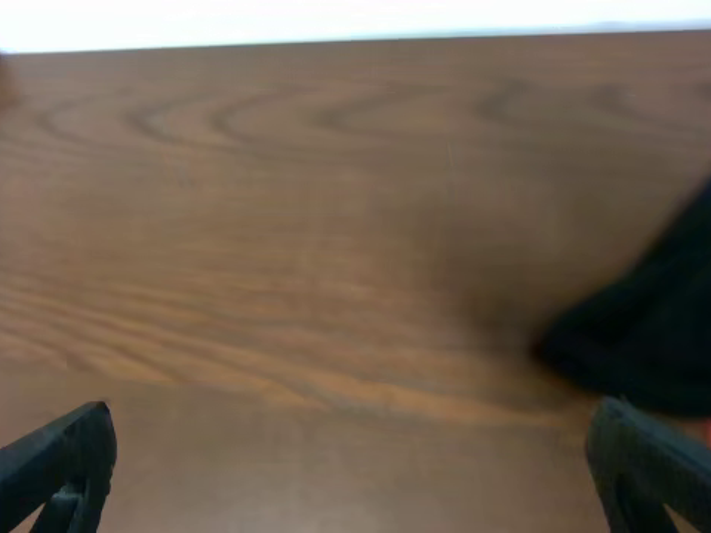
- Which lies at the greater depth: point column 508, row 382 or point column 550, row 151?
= point column 550, row 151
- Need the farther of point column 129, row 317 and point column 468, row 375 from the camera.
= point column 129, row 317
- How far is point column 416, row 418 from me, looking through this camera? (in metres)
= 0.299
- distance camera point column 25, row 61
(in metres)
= 0.543
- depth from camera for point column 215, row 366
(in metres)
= 0.336
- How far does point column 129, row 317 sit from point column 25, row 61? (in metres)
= 0.390
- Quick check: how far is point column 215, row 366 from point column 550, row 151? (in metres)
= 0.298
